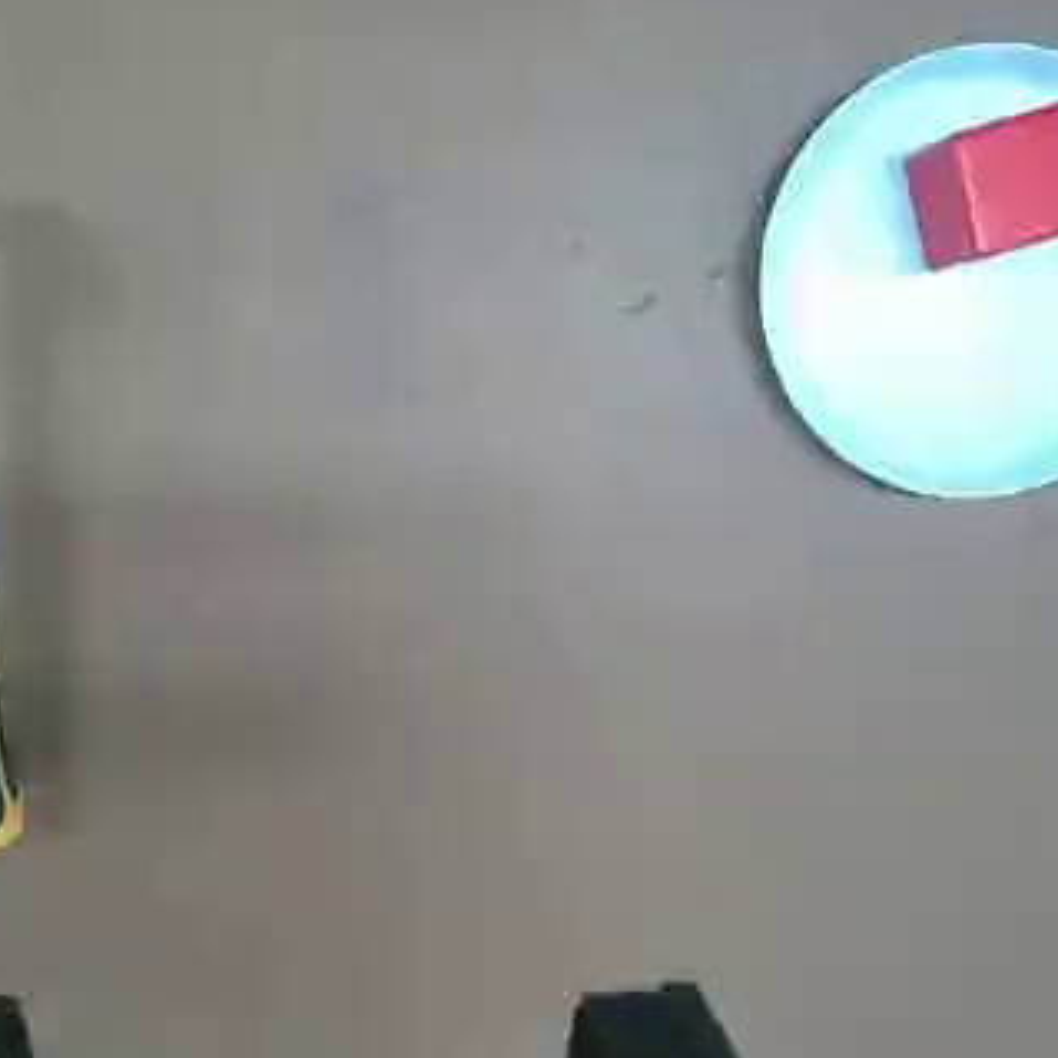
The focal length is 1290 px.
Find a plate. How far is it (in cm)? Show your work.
Pixel: (980, 379)
Opposite edges: (983, 44), (983, 495)
Apparent size = 495 - 44 = 451 px
True size ≈ 18.4 cm
Depth = focal length · true size / apparent size = 1290 · 18.4 / 451 = 52.6 cm
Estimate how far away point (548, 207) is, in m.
0.543
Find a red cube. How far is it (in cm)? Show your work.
Pixel: (999, 187)
Opposite edges: (984, 128), (1018, 245)
Apparent size = √((1018 - 984)² + (245 - 128)²) = 122 px
True size ≈ 4.7 cm
Depth = focal length · true size / apparent size = 1290 · 4.7 / 122 = 49.7 cm
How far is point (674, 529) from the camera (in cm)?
56.4
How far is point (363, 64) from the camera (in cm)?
53.4
